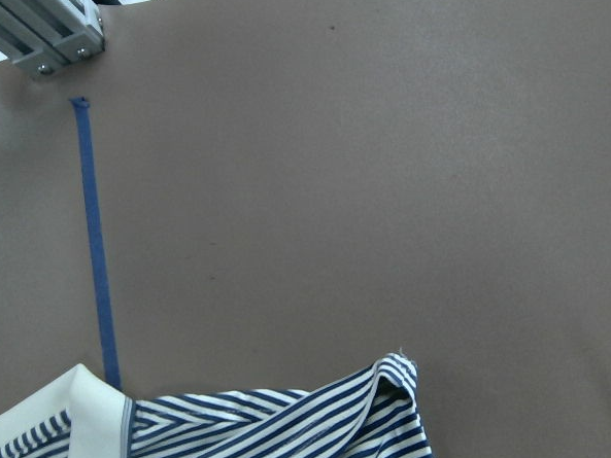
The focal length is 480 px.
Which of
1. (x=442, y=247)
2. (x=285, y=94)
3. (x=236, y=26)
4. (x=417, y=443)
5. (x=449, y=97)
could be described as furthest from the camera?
(x=236, y=26)

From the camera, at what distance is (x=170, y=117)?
1.051 feet

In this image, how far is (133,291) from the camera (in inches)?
11.56

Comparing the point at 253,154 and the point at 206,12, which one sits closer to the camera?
the point at 253,154

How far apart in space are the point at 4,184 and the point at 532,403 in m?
0.361

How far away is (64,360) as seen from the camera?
29.3 centimetres

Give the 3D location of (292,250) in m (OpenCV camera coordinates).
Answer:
(-0.008, 0.013, 0.277)

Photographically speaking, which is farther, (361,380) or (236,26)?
(236,26)

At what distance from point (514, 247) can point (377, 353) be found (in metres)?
0.091

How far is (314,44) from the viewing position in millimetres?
310

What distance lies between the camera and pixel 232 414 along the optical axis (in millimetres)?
256

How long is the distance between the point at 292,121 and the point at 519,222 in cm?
14.5

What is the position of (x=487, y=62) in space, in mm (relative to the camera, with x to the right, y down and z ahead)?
(107, -98, 280)

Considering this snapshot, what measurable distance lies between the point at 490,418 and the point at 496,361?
2.7 cm

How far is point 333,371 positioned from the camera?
0.839 ft

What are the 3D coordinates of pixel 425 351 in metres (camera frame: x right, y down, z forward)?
(0.062, 0.064, 0.248)

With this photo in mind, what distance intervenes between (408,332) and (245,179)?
5.23 inches

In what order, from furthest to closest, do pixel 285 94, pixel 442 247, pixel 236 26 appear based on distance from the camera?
pixel 236 26, pixel 285 94, pixel 442 247

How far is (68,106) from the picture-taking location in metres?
0.342

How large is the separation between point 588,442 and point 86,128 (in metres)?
0.351

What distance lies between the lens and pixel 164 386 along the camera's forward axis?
10.80 inches

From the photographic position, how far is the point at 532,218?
0.827ft

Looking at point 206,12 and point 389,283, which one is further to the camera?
point 206,12
